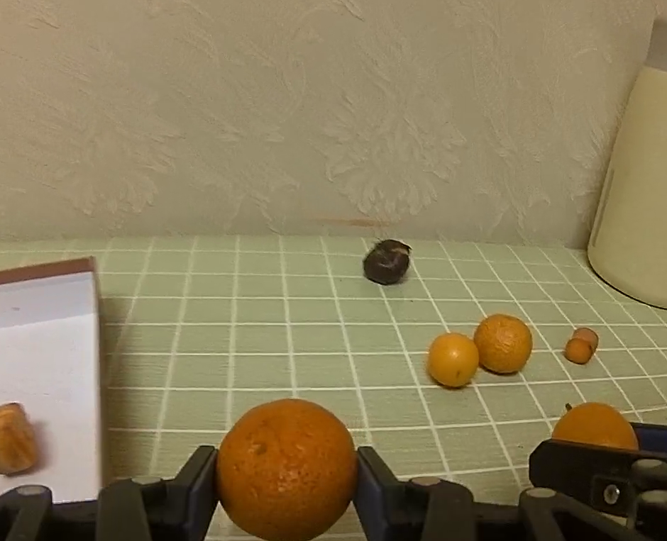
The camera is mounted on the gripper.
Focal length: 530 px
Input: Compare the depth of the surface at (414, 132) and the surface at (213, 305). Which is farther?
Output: The surface at (414, 132) sits farther back.
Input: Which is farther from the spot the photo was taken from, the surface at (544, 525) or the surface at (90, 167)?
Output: It would be the surface at (90, 167).
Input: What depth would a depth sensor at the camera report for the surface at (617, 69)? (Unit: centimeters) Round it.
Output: Roughly 47 centimetres.
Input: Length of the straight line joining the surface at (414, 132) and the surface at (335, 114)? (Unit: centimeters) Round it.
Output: It comes to 8 centimetres.
